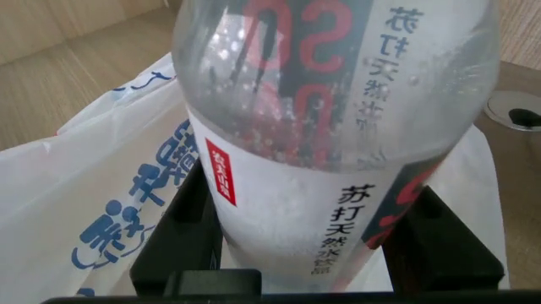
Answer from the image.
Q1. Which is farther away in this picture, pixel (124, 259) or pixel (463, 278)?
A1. Pixel (124, 259).

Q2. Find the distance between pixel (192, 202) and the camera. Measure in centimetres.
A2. Around 8 centimetres.

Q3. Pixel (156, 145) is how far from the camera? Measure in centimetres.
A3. Around 16 centimetres.

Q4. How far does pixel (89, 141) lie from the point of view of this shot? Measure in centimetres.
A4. Around 14 centimetres.

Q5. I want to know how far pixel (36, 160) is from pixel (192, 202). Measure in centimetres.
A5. Around 10 centimetres.

